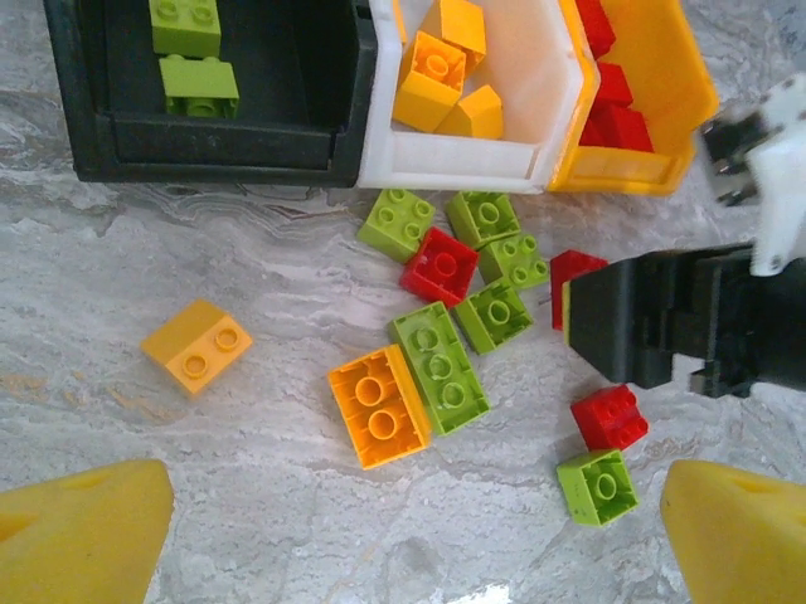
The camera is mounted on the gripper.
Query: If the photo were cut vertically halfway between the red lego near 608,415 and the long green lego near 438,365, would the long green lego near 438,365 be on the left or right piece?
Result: Left
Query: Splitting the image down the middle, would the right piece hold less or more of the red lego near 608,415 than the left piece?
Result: More
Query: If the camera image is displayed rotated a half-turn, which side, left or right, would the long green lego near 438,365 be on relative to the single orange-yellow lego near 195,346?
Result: Left
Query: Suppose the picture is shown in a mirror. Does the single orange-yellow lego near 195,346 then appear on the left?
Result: No
